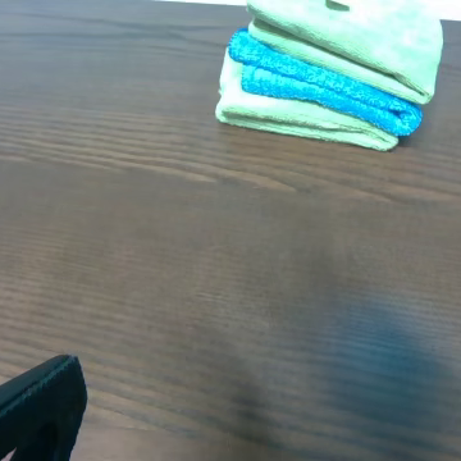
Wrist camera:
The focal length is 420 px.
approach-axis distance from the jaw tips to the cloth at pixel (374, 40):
26.4 cm
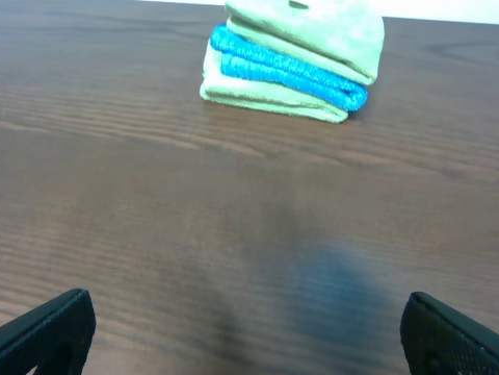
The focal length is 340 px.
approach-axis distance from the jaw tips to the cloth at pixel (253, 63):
27.0 cm
